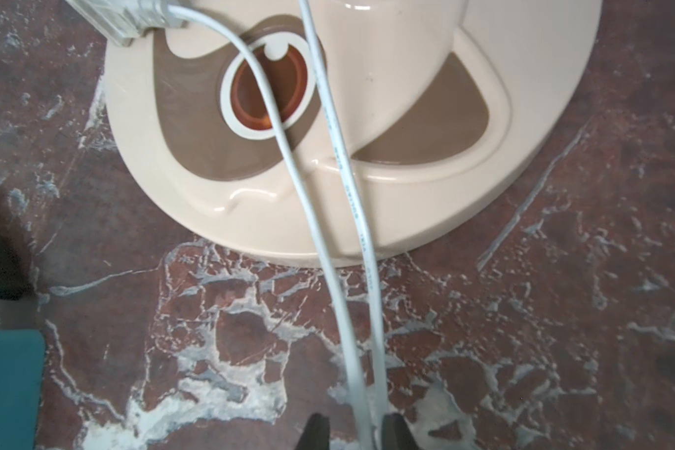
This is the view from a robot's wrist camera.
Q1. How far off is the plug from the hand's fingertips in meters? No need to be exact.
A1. Distance is 0.18 metres.

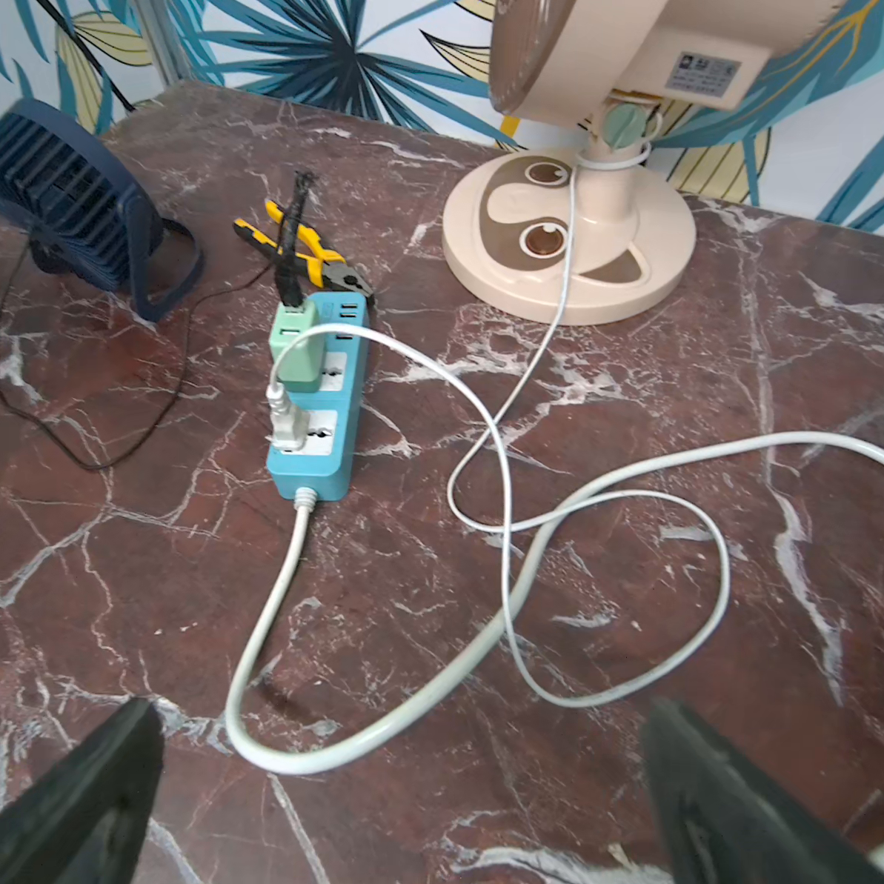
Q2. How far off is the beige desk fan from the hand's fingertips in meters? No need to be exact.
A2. Distance is 0.30 metres.

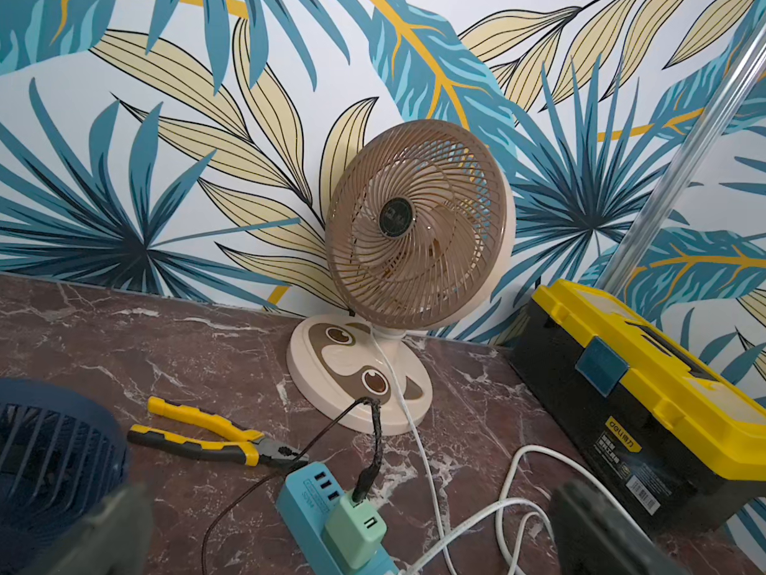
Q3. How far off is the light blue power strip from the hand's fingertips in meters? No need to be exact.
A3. Distance is 0.33 metres.

